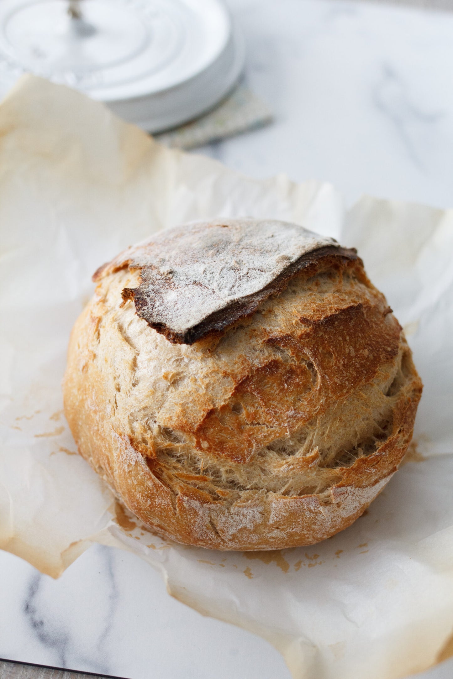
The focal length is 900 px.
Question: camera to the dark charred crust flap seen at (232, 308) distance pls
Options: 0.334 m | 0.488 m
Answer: 0.488 m

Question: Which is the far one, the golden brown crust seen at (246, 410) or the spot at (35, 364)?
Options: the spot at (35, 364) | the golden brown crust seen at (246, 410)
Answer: the spot at (35, 364)

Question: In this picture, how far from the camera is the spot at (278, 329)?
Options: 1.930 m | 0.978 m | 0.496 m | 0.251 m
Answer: 0.496 m

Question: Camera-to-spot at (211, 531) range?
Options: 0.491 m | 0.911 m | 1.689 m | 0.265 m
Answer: 0.491 m

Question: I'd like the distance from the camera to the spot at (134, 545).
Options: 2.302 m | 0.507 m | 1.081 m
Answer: 0.507 m

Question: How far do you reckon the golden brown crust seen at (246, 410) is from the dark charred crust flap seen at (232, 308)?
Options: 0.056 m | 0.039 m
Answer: 0.056 m

